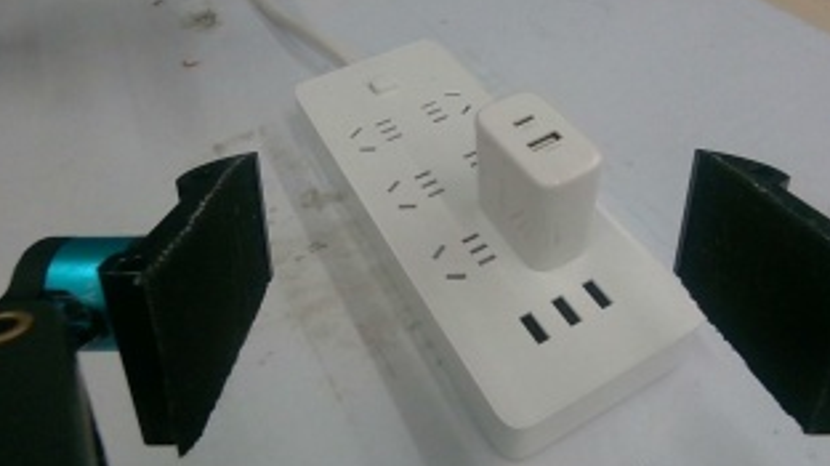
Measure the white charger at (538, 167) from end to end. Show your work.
Real size ≈ 6.4 cm
Edges: (538, 97), (538, 270)
Apparent size = 270 - 97 = 173 px
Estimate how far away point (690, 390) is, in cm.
21.8
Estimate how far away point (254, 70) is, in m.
0.373
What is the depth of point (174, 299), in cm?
7.8
